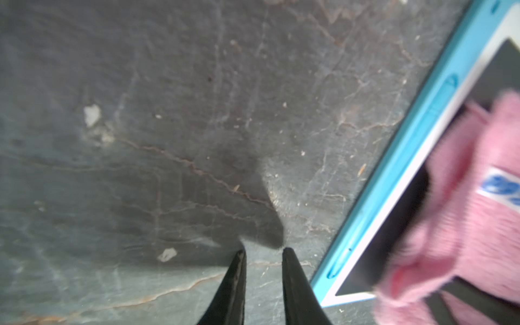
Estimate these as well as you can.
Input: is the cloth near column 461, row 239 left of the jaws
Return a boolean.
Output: false
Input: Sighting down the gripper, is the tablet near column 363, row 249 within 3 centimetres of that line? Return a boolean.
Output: false
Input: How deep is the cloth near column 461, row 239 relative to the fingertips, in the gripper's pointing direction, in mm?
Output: 10 millimetres
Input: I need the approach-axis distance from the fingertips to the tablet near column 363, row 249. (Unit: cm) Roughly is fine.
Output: 2 centimetres
